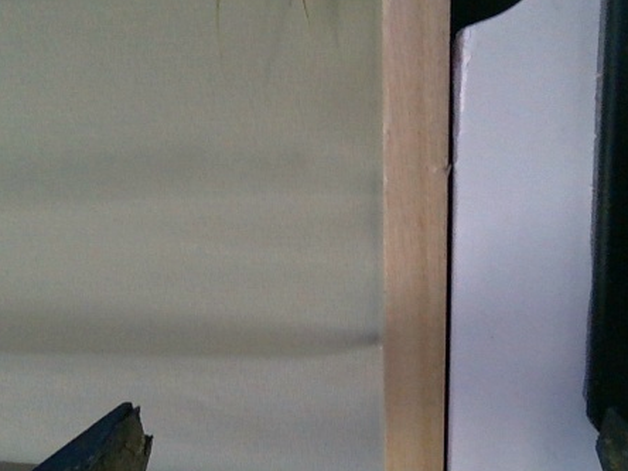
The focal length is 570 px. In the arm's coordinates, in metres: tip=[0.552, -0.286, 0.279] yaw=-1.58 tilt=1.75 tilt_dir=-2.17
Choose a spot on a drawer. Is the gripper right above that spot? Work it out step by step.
Drawer: pixel (521, 333)
Where the gripper would land: (433, 417)
Error right in the picture ≈ 0.001 m
Error up in the picture ≈ -0.015 m (measured parallel to the ground, though from here the point appears above the landing spot)
Picture right, in the arm's axes = (cos(yaw), sin(yaw)) = (cos(-1.58), sin(-1.58)) = (-0.009, -1.000)
Picture up, in the arm's axes = (-sin(yaw), cos(yaw)) = (1.000, -0.009)
Move = error right · picture right + error up · picture up = 0.001 · (-0.009, -1.000) + (-0.015) · (1.000, -0.009) = (-0.015, -0.001) m
Goal = tip + move = (0.552, -0.286) + (-0.015, -0.001) = (0.537, -0.287) m
Length of the move = √((-0.015)² + (-0.001)²) = 0.015 m
Lined up (within 0.02 m)? 0.015 < 0.02, so yes
